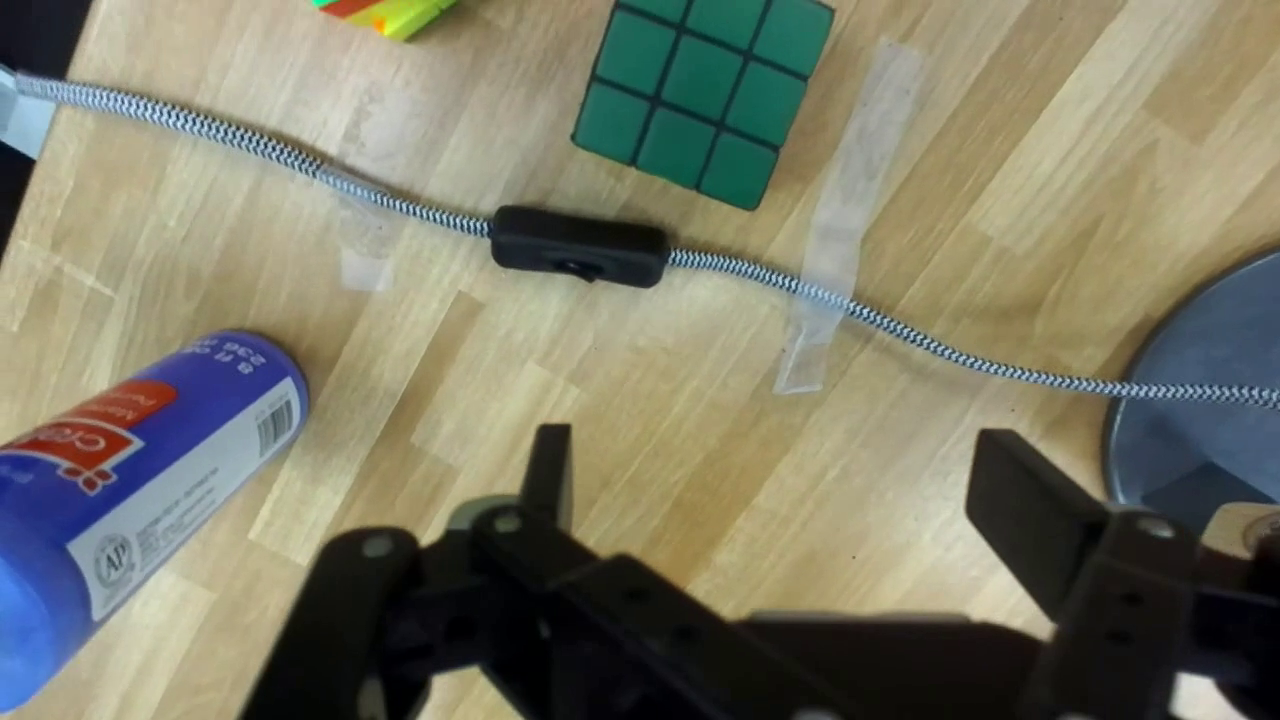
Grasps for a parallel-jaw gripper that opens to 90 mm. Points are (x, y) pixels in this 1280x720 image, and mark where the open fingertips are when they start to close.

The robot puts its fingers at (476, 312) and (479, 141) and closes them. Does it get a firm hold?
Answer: Yes

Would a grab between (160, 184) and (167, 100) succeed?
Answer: No

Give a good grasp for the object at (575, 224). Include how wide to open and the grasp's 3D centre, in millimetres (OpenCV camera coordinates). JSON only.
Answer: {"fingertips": [[438, 254], [451, 174]], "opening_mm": 28, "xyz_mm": [-67, -51, 252]}

